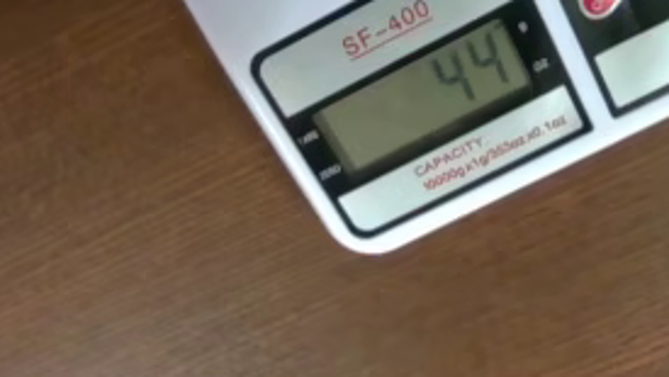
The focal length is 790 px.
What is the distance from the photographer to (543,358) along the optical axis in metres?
0.229

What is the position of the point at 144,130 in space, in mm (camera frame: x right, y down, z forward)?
(-51, -16, 230)

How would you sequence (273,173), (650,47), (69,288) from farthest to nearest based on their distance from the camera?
1. (69,288)
2. (273,173)
3. (650,47)

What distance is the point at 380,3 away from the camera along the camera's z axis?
0.188m

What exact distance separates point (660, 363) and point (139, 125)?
16.5 centimetres

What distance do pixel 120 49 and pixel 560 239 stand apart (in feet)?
0.432

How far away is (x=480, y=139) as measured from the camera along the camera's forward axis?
7.77 inches

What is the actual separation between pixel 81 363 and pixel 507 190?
5.56 inches

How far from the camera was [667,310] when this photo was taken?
0.716 ft

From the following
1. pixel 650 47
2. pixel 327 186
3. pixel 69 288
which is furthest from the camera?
pixel 69 288

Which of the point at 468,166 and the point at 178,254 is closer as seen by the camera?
the point at 468,166

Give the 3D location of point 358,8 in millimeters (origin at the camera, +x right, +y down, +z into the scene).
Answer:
(6, -43, 189)

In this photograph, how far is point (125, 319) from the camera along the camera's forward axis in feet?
0.812

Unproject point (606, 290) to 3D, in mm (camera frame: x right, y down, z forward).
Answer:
(79, 30, 220)

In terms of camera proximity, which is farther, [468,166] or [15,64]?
[15,64]

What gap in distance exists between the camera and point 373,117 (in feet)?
0.651

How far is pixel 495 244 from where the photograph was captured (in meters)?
0.222

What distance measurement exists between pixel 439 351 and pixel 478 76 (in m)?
0.087

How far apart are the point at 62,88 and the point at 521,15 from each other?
12.7 cm

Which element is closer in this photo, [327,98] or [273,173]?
[327,98]

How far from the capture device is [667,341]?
221 mm

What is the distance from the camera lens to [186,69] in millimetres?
223

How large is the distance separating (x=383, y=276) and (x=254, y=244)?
3.8 cm
